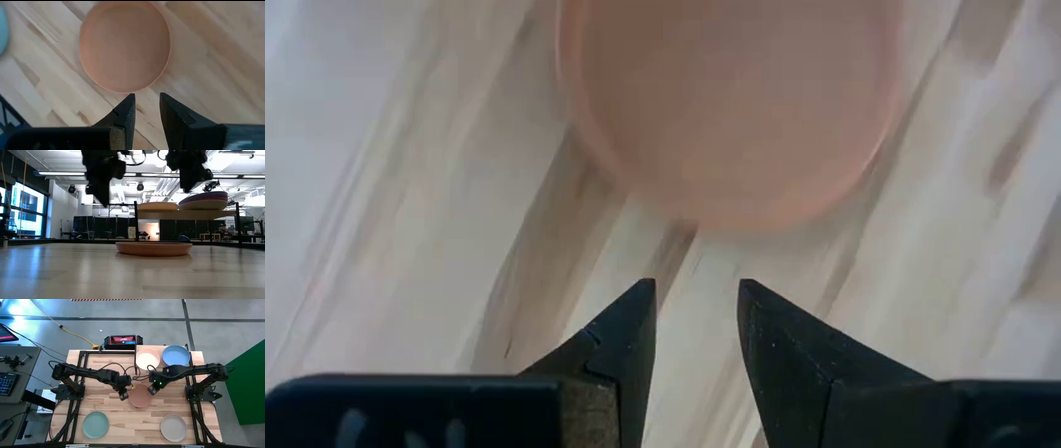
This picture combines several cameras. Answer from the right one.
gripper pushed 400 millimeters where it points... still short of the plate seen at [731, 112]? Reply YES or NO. NO
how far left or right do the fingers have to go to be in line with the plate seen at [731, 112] Right: 2.7 centimeters
